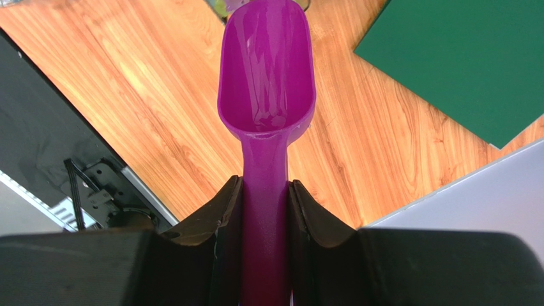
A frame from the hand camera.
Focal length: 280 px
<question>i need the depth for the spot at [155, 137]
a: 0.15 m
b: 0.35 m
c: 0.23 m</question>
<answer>b</answer>
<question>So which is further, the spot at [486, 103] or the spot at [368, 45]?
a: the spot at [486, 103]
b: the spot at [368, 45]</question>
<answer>a</answer>
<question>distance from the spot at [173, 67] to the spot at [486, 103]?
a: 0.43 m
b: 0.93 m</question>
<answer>a</answer>
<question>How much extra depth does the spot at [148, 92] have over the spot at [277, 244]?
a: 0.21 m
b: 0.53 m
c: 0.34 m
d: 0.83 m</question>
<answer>a</answer>
